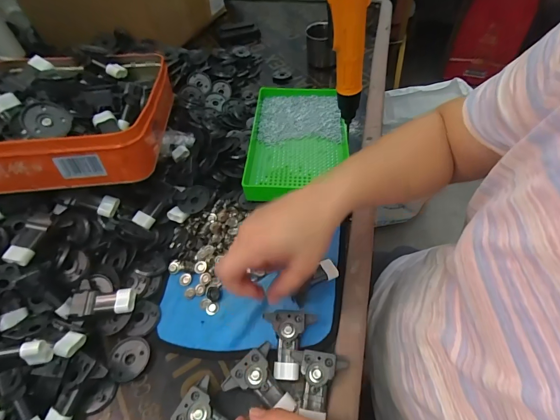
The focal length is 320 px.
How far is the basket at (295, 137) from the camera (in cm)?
50.5
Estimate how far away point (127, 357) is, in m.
0.335
